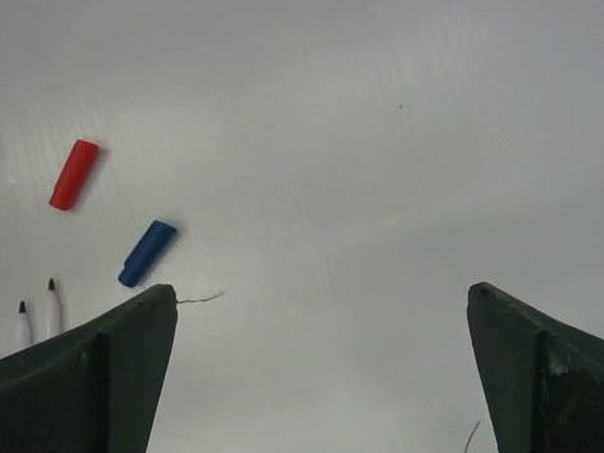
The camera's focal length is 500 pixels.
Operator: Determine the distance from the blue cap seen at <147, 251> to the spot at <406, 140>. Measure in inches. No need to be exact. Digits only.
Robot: 6
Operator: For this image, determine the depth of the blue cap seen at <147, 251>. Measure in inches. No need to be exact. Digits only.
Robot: 11
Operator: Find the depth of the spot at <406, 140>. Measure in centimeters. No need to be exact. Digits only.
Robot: 26
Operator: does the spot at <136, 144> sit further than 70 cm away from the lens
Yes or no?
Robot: No
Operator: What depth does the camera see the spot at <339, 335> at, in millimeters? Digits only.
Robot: 264
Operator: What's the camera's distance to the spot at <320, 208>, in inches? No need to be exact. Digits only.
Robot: 11
